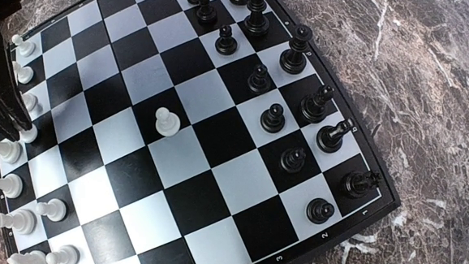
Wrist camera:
Euclidean distance the black plastic chessmen seen at 293,62 to the white pawn seen at 169,122 (inches): 3.6
the white chessman seen at 8,150 z distance from camera (inches): 7.1
the white pawn seen at 169,122_width (inches): 0.6
sensor-to-white plastic chessmen seen at 10,185 distance (inches): 6.9
